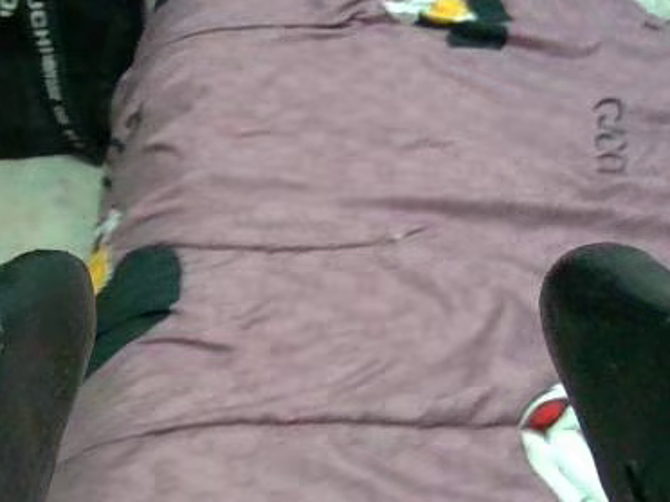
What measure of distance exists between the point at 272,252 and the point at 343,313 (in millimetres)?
65

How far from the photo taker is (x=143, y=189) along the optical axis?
20.11 inches

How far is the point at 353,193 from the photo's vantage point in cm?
48.9

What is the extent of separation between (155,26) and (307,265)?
0.403m

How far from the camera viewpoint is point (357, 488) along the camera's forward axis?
0.330 meters

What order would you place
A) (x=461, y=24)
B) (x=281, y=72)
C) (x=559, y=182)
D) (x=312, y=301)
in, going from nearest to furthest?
1. (x=312, y=301)
2. (x=559, y=182)
3. (x=281, y=72)
4. (x=461, y=24)

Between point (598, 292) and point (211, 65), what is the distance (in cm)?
55.4

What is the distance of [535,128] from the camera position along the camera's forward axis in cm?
58.1

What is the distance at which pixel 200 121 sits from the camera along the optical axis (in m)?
0.540

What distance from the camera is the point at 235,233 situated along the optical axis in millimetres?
455

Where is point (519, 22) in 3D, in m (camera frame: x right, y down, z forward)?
(0.175, -0.220, 0.719)

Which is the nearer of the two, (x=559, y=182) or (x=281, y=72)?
(x=559, y=182)

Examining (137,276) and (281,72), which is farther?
(281,72)

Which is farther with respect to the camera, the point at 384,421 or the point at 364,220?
the point at 364,220

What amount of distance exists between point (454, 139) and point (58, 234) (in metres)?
0.649

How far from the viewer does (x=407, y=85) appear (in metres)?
0.610

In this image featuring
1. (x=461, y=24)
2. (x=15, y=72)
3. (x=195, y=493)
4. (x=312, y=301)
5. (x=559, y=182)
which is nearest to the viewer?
(x=195, y=493)

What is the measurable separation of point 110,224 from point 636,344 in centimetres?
48.3

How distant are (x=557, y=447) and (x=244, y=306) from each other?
0.177 metres

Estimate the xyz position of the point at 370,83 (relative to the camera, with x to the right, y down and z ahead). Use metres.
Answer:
(0.027, -0.138, 0.607)

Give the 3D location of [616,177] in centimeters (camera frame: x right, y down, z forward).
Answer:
(20.1, -5.3, 54.5)

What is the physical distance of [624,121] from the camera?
0.604 m

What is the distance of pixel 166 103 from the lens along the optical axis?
1.879 feet
